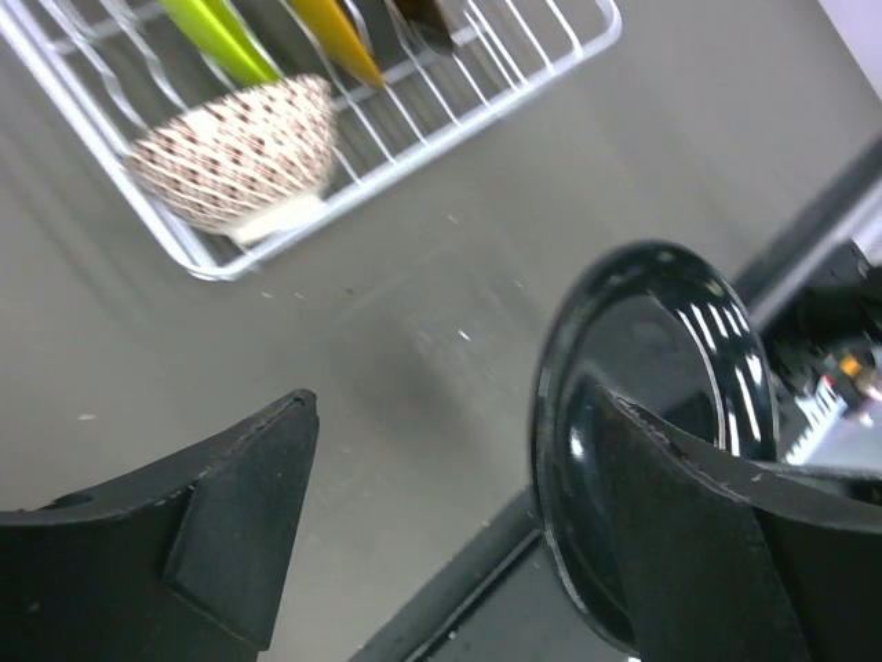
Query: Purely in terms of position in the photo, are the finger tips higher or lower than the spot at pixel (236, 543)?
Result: Higher.
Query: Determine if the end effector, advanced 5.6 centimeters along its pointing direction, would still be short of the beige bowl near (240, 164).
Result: Yes.
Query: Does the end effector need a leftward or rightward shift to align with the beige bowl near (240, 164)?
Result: Left.
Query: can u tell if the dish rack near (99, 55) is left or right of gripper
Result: Left.
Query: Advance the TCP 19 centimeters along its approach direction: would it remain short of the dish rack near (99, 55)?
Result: Yes.
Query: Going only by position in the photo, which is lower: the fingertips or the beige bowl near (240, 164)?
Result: The fingertips.
